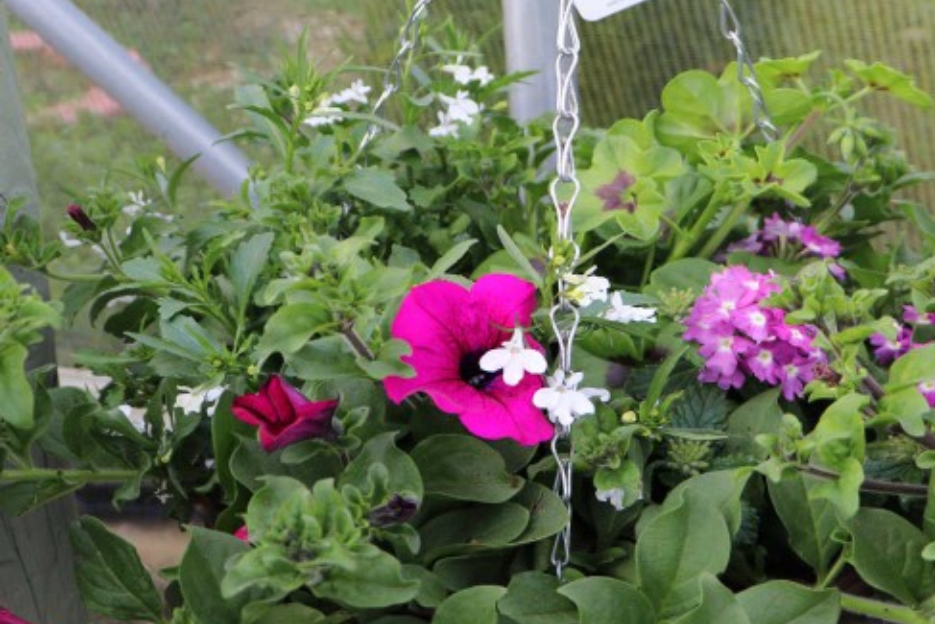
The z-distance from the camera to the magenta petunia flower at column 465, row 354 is 79.6 cm.
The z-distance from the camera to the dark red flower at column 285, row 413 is 79.3 cm.
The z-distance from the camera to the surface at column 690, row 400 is 87.0 cm.
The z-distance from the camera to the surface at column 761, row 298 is 84.7 cm.
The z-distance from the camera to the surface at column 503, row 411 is 78.4 cm.
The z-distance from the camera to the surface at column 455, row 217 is 98.9 cm.
